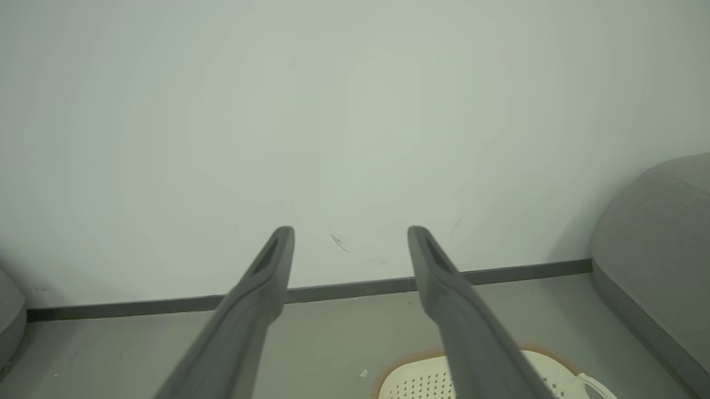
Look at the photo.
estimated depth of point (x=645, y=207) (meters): 0.447
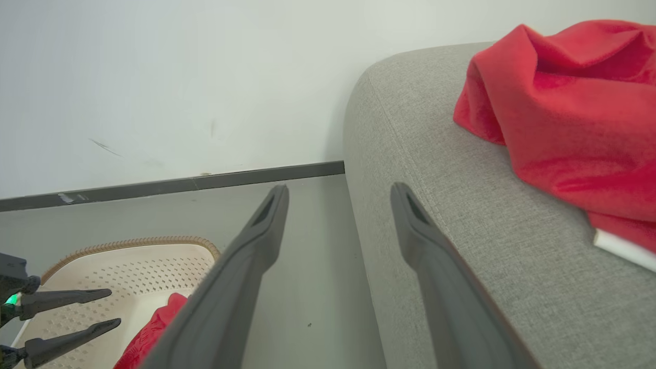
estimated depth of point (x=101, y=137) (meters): 0.523
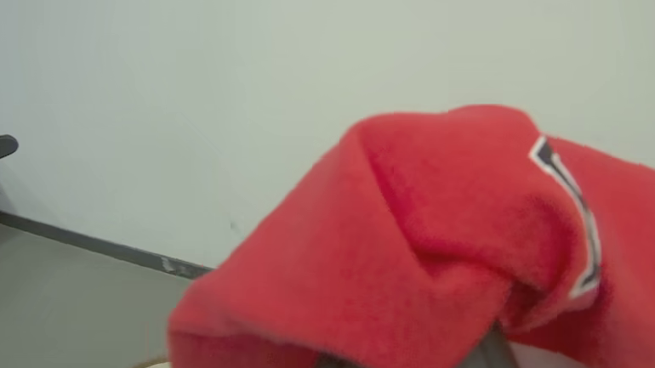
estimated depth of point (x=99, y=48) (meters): 0.754
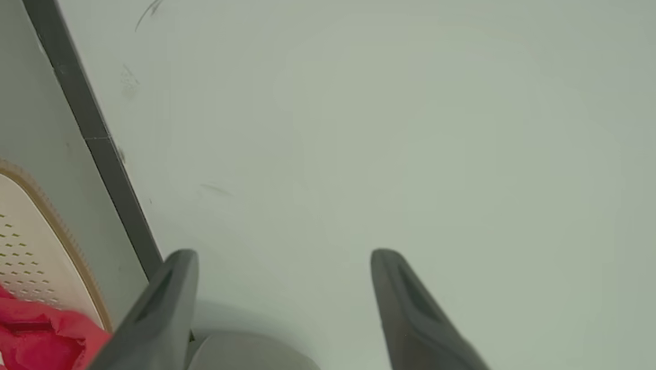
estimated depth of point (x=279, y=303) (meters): 0.747
